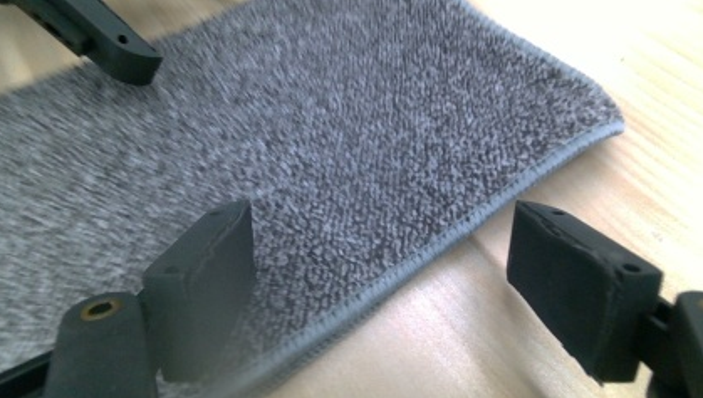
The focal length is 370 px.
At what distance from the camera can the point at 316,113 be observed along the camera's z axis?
0.136 meters

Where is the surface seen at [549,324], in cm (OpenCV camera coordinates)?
(4.3, 2.7, 7.9)

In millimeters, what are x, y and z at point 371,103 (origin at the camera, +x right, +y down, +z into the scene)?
(8, -36, 138)

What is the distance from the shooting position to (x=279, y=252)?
4.14 inches

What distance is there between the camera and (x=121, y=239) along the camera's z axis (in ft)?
0.366

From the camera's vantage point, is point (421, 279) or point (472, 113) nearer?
point (421, 279)

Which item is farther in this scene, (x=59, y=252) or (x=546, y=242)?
(x=59, y=252)

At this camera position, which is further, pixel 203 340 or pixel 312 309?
pixel 312 309

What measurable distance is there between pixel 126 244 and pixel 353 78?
0.098 m

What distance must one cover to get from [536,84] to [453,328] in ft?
0.312

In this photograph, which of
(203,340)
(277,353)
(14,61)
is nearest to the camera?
(203,340)

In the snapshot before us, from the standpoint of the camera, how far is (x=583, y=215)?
12.0 centimetres

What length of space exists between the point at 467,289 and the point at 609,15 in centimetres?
15.9

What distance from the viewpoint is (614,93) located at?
0.485 ft

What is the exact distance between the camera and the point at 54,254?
4.31 inches

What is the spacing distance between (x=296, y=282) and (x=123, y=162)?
7.8 cm

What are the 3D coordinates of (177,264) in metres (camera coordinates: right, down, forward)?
(-0.029, 0.011, 0.060)

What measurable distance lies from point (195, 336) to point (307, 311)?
0.044 meters

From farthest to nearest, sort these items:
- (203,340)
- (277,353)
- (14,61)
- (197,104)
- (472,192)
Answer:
(14,61), (197,104), (472,192), (277,353), (203,340)

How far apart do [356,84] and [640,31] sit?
5.40 inches

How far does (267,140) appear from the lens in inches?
5.10

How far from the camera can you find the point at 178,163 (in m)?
0.125

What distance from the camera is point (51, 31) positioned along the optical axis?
4.72 inches
